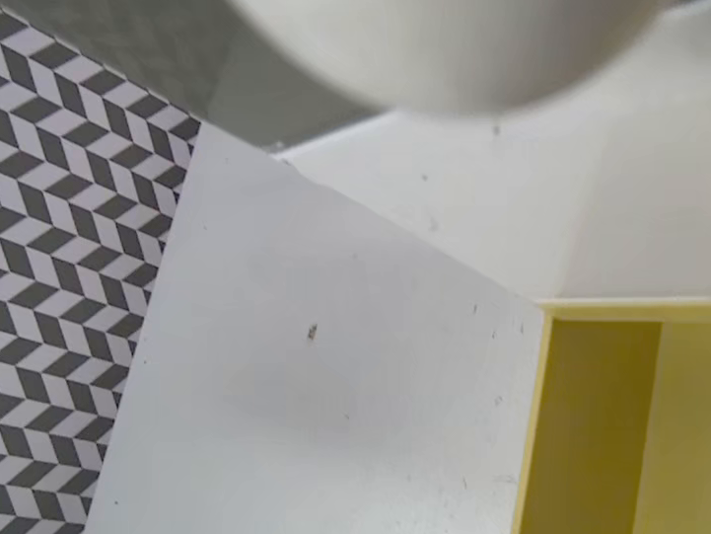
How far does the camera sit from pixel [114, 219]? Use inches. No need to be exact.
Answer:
27 inches.
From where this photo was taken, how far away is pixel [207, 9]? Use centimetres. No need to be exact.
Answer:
9 centimetres.
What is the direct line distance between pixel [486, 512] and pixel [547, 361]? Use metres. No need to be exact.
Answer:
0.10 metres.
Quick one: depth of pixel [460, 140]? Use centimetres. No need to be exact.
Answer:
9 centimetres.
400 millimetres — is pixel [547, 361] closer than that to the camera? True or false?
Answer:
True.
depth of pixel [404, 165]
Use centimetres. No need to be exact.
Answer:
11 centimetres.
